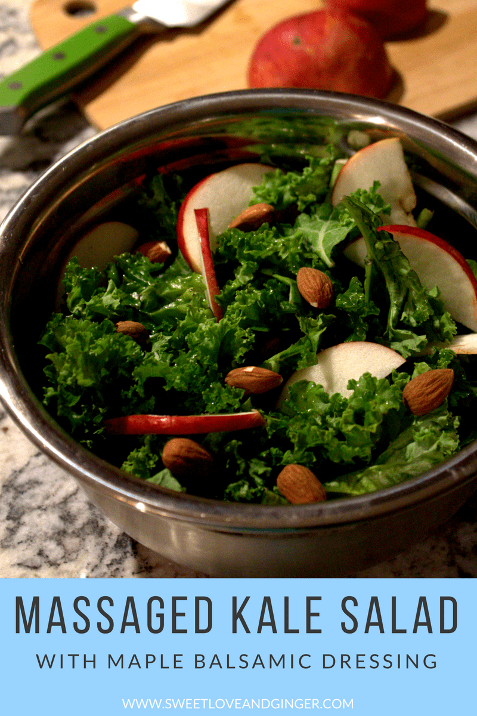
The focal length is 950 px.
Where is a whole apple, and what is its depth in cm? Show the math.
Pixel: (322, 56)
Edges: (254, 51), (388, 60)
Apparent span = sqrt((388 - 254)^2 + (60 - 51)^2) = 134 px
Actual span ≈ 7.5 cm
Distance from the camera = focal length * actual span / apparent span = 950 * 7.5 / 134 = 53.2 cm
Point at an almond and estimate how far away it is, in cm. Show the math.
Pixel: (253, 379)
Edges: (225, 377), (282, 380)
Apparent span = sqrt((282 - 225)^2 + (380 - 377)^2) = 57 px
Actual span ≈ 2.1 cm
Distance from the camera = focal length * actual span / apparent span = 950 * 2.1 / 57 = 35.0 cm
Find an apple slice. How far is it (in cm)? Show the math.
Pixel: (183, 423)
Edges: (104, 427), (265, 420)
Apparent span = sqrt((265 - 104)^2 + (427 - 420)^2) = 161 px
Actual span ≈ 5.9 cm
Distance from the camera = focal length * actual span / apparent span = 950 * 5.9 / 161 = 34.8 cm
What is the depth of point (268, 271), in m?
0.386
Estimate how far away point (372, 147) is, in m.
0.413
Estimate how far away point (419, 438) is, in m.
0.347
